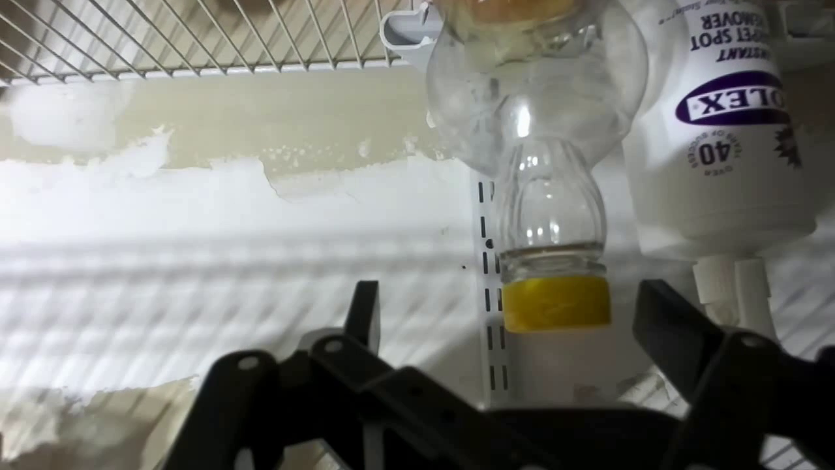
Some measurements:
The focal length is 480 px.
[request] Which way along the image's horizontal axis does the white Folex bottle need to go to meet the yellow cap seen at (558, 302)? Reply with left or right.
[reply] left
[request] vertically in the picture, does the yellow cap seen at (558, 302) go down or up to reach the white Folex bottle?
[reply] up
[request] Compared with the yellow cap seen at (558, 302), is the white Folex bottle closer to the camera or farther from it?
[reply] farther
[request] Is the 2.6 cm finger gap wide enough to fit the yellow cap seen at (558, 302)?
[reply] yes
